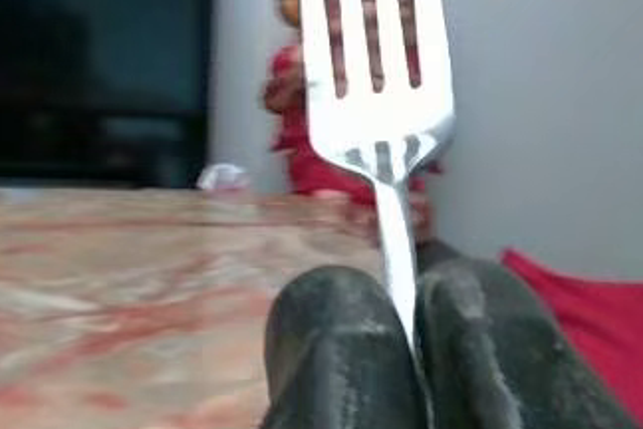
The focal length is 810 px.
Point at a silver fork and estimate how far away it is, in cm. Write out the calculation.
Pixel: (380, 134)
Opposite edges: (308, 120), (452, 110)
Span in pixels = sqrt((452 - 308)^2 + (120 - 110)^2) = 144 px
Real span ≈ 2.2 cm
Distance = focal length * real span / span in pixels = 810 * 2.2 / 144 = 12.4 cm
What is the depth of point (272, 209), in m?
0.90
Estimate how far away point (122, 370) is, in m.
0.48
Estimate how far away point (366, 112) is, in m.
0.12
